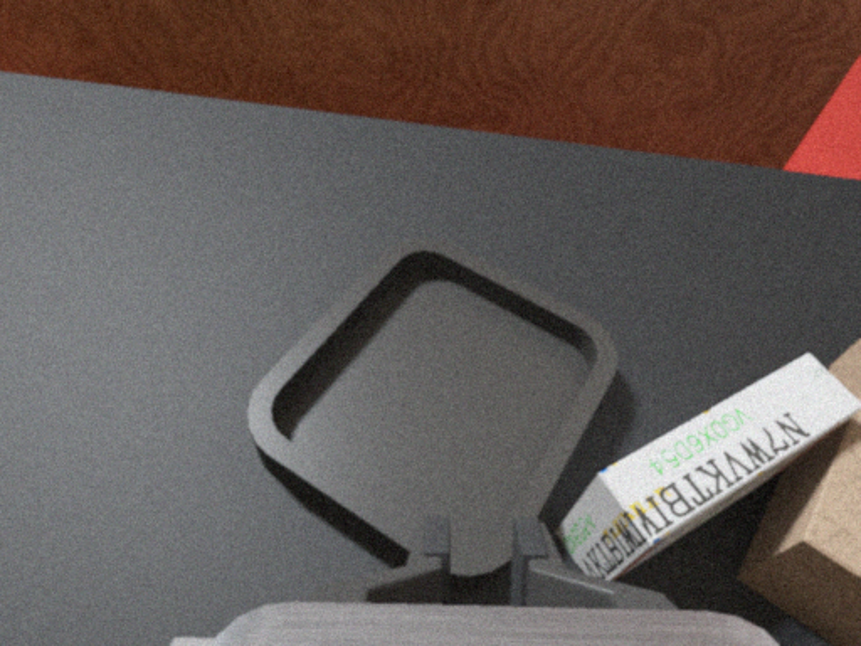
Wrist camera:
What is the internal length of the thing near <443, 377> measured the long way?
4.2 inches
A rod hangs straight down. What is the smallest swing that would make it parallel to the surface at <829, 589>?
0°
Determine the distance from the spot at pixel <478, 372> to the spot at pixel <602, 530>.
3.3 inches
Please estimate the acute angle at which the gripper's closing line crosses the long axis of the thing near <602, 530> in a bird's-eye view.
31°
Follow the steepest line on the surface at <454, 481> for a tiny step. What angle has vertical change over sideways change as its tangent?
0°
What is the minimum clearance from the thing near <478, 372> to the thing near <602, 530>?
0.3 inches
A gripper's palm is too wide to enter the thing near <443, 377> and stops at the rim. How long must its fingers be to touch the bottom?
0.5 inches
